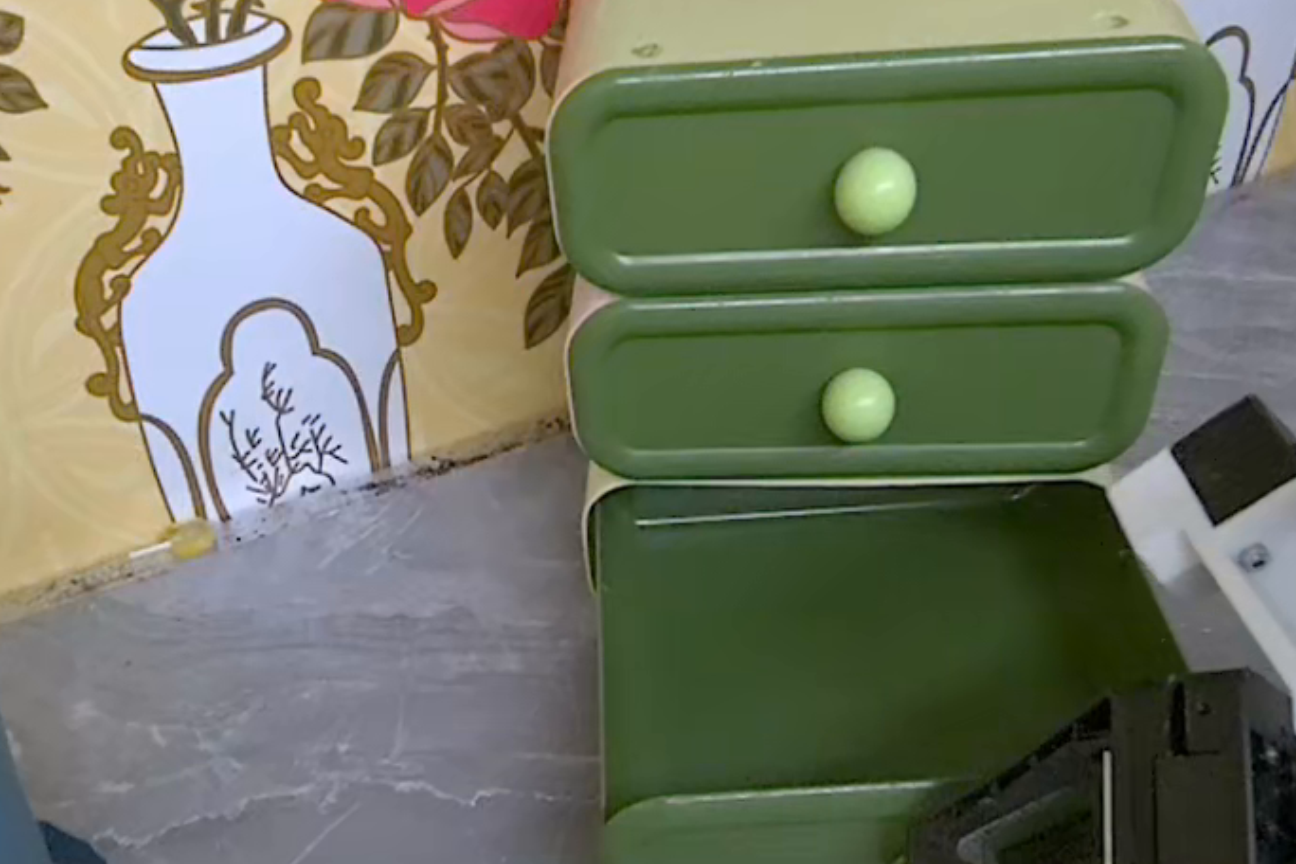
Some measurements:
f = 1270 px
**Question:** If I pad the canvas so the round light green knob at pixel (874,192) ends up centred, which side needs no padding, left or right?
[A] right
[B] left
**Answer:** [B] left

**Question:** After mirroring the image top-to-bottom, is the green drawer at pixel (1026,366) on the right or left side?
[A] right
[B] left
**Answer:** [A] right

